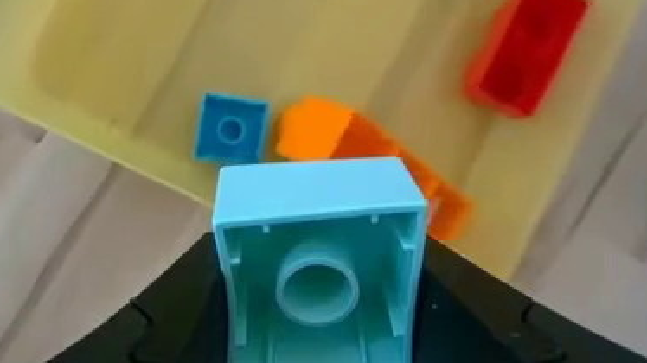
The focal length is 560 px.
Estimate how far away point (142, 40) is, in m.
0.294
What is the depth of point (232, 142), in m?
0.278
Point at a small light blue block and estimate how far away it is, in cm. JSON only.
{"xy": [317, 220], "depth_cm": 9.1}
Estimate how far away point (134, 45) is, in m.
0.294
